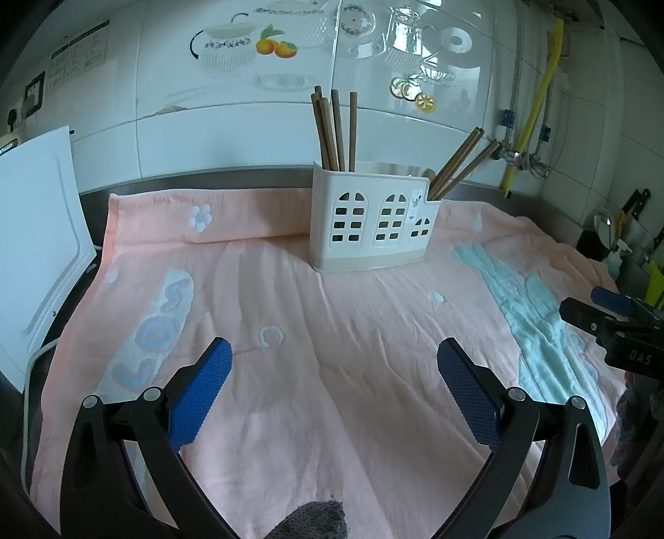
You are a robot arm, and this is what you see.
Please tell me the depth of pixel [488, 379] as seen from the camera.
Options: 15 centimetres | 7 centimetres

7 centimetres

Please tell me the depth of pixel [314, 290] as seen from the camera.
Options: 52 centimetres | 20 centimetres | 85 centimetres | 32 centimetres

32 centimetres

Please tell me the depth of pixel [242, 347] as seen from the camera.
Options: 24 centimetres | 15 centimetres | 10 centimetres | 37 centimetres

24 centimetres

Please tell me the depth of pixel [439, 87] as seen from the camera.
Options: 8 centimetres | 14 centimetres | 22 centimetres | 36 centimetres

36 centimetres

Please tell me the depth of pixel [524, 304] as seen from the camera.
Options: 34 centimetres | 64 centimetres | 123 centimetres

34 centimetres

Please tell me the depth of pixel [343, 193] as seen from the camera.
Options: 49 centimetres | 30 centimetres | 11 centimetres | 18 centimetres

30 centimetres

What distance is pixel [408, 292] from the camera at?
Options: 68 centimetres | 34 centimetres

34 centimetres

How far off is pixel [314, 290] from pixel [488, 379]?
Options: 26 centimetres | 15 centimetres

26 centimetres

